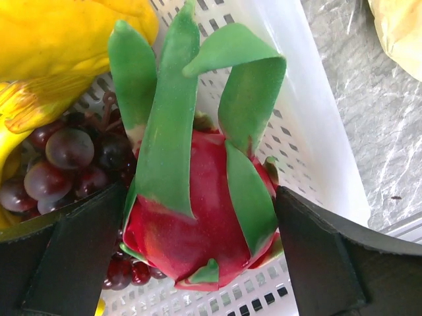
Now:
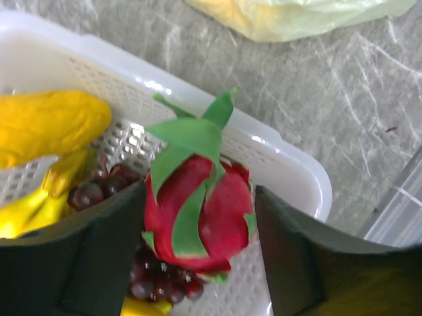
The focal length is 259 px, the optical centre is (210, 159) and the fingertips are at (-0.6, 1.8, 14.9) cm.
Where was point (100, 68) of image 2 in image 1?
out of view
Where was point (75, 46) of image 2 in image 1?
out of view
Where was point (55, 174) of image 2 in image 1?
[30, 97]
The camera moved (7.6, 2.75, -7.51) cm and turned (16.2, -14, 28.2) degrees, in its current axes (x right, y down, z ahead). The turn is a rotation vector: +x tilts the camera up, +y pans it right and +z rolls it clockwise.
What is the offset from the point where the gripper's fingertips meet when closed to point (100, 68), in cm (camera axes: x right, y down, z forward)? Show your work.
In image 1: out of view, so can't triangulate
Depth ≈ 16.5 cm
Right of the camera = (x − centre x) × depth ÷ focal length = (100 − 210) × 16.5 ÷ 259 = -7.0 cm
Down from the camera = (y − centre y) × depth ÷ focal length = (68 − 159) × 16.5 ÷ 259 = -5.8 cm
Offset = (right, down, depth) − fingertips = (-7.0, -5.8, 16.5) − (-0.6, 1.8, 14.9) = (-6.4, -7.6, 1.6) cm
Between the fingers? no
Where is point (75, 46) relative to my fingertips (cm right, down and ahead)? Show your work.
In image 1: out of view, so can't triangulate
Depth ≈ 15.7 cm
Right of the camera ≈ -8.3 cm
Down from the camera ≈ -7.0 cm
Offset = (right, down, depth) − fingertips = (-8.3, -7.0, 15.7) − (-0.6, 1.8, 14.9) = (-7.7, -8.8, 0.8) cm
Between the fingers? no
